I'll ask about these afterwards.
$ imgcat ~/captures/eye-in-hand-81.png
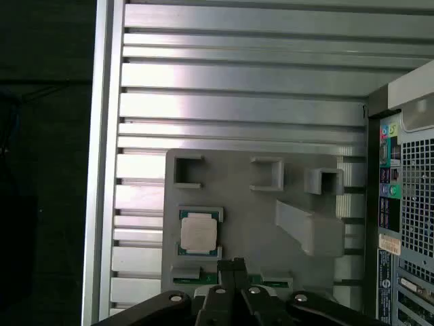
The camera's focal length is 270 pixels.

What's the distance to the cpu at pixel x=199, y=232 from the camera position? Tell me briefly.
It's about 325 mm away.
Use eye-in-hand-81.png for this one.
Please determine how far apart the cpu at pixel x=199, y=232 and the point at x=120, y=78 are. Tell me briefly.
Looks like 223 mm.
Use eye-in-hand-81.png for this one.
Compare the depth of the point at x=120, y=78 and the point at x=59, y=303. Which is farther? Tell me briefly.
The point at x=59, y=303, by depth.
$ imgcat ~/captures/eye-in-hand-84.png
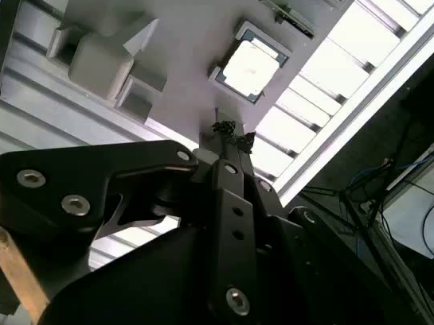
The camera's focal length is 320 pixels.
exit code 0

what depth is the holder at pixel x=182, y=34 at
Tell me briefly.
Looks like 298 mm.
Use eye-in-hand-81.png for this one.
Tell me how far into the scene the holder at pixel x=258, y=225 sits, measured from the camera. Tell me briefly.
Its depth is about 339 mm.
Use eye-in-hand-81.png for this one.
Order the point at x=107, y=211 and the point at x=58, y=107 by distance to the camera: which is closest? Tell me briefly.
The point at x=107, y=211 is nearer.
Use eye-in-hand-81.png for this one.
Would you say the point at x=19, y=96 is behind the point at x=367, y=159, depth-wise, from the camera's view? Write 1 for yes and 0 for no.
1
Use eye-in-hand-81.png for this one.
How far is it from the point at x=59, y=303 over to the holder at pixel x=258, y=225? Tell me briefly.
My estimate is 1240 mm.
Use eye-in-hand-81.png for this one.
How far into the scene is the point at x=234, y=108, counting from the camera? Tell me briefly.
350 mm.
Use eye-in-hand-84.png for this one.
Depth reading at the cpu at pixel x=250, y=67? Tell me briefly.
301 mm, roughly.
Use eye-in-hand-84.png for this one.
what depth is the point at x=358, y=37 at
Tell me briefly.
The point at x=358, y=37 sits about 310 mm away.
